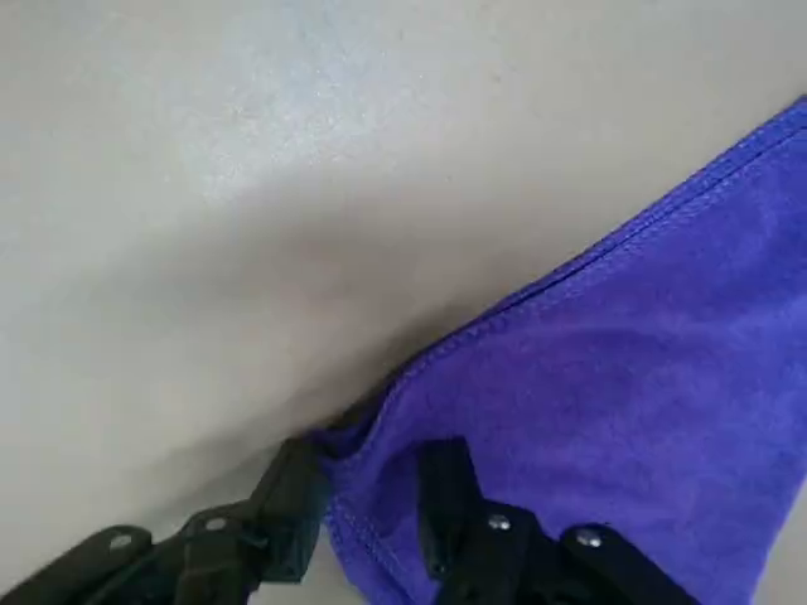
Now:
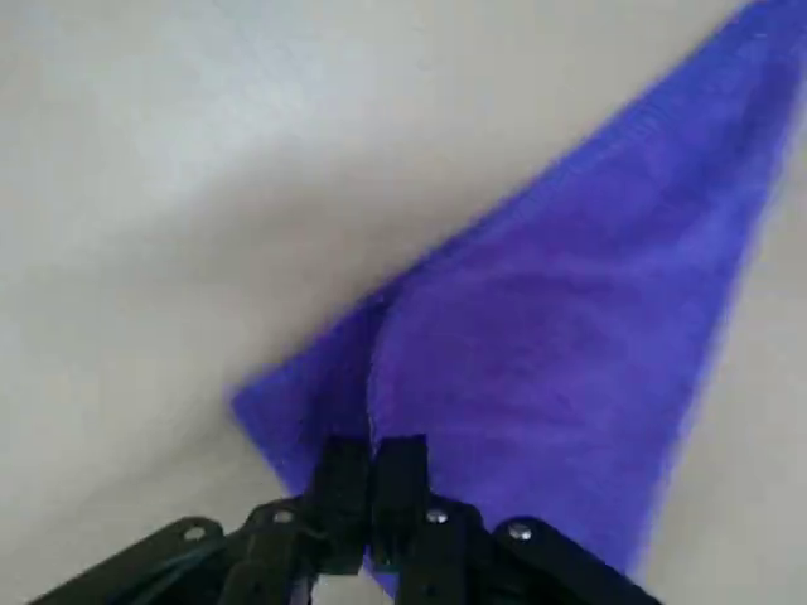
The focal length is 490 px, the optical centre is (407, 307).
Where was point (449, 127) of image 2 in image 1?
[536, 166]
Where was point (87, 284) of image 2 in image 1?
[128, 318]
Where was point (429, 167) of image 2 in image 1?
[510, 208]
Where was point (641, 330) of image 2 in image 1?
[738, 403]
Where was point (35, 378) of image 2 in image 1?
[63, 418]
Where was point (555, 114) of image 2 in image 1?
[655, 155]
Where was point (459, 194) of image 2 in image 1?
[542, 240]
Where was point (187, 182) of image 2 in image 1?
[244, 212]
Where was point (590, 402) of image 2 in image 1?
[674, 482]
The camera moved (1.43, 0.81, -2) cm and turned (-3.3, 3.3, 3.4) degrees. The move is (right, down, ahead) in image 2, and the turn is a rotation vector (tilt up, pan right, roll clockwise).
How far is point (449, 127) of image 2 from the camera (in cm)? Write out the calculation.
In image 1: (536, 166)
Lens distortion: small
Without the rotation = (536, 166) rotated by (3.3, -3.3, -3.4) degrees = (499, 130)
Parallax in x = 499 - 449 = 50 px
Pixels from centre = 499 - 407 = 92 px
Depth = (focal length * move right - pixels from centre * move ahead) / parallax = (490 * 1.43 - 92 * (-2)) / 50 = (700.7 - (-184)) / 50 = 884.7 / 50 = 17.7 cm
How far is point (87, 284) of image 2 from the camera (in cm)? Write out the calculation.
In image 1: (128, 318)
Lens distortion: small
Without the rotation = (128, 318) rotated by (3.3, -3.3, -3.4) degrees = (90, 308)
Parallax in y = 308 - 284 = 24 px
Pixels from centre = 308 - 307 = 1 px
Depth = (focal length * move down - pixels from centre * move ahead) / parallax = (490 * 0.81 - 1 * (-2)) / 24 = (396.9 - (-2)) / 24 = 398.9 / 24 = 16.6 cm
